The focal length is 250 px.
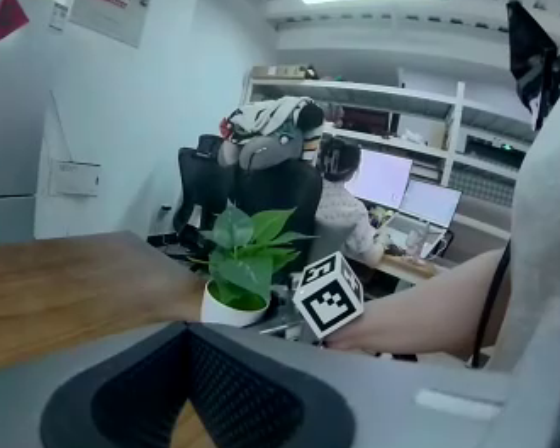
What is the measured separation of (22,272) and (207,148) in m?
1.372

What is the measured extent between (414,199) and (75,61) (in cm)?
215.9

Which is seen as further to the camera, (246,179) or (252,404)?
(246,179)

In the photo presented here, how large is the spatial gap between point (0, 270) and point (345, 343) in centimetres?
56.2

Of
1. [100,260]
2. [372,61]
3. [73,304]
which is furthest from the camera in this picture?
[372,61]

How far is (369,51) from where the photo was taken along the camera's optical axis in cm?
253.9

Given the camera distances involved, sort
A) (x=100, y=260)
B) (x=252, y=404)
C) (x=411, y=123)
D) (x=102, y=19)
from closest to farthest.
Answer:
(x=252, y=404), (x=100, y=260), (x=102, y=19), (x=411, y=123)

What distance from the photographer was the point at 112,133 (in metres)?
1.239

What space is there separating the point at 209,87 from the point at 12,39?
1.694 metres

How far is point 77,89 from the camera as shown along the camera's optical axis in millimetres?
936

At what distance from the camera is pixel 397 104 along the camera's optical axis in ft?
7.295

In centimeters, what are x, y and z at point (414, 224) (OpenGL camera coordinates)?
(79.5, -1.4, -155.7)

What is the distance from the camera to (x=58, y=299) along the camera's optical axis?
29.3 cm

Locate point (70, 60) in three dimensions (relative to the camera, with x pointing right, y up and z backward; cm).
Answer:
(-100.1, 85.3, -84.3)

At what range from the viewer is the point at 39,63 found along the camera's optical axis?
21.52 inches

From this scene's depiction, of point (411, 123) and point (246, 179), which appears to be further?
point (411, 123)

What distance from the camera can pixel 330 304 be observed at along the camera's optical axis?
0.317m

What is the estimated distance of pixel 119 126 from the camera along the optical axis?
126.5 centimetres

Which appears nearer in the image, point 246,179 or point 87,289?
point 87,289

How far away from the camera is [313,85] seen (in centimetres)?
223.2

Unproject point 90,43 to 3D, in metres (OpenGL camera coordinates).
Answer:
(-0.926, 0.979, -0.900)

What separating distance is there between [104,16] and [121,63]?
29.7cm

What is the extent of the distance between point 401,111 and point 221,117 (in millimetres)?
1728
